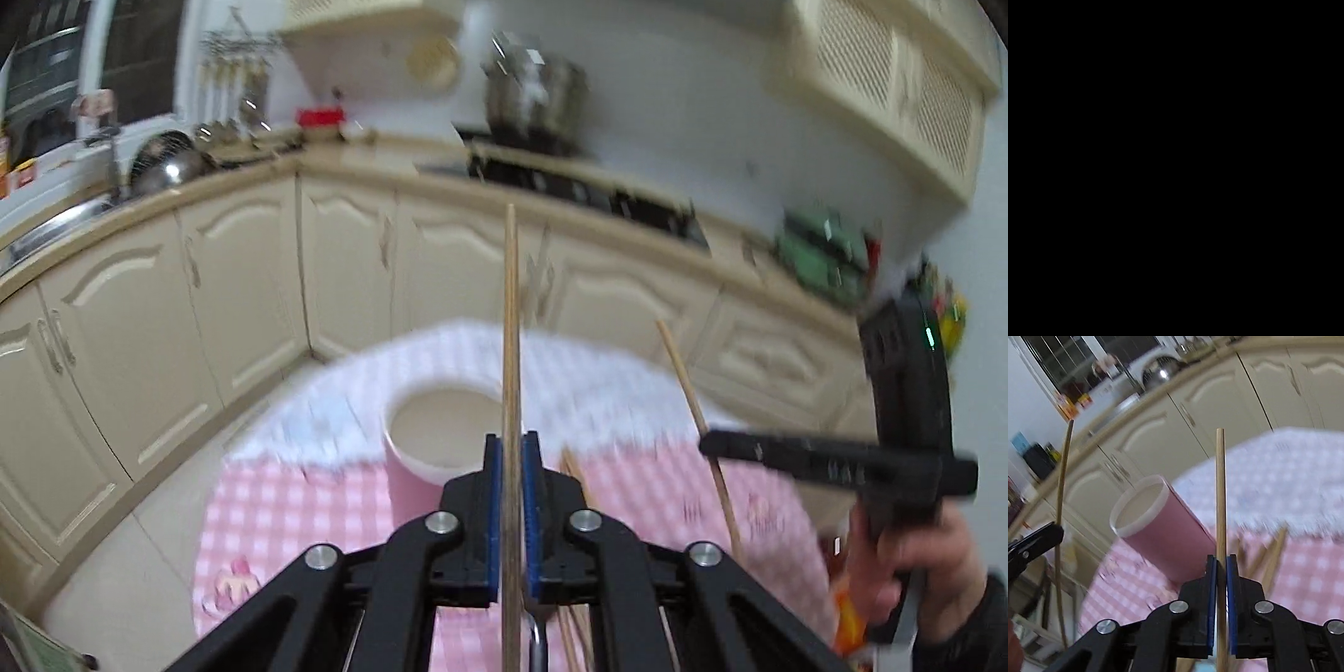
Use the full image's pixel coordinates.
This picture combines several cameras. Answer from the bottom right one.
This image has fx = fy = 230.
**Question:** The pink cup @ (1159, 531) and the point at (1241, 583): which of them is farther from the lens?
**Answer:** pink cup @ (1159, 531)

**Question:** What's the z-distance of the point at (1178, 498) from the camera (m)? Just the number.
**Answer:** 0.245

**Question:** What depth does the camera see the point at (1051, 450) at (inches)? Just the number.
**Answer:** 57.7

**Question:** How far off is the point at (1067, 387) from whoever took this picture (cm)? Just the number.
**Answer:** 146.1

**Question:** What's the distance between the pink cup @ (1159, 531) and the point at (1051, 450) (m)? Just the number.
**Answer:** 1.571

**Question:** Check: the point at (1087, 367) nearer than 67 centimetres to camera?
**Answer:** nope

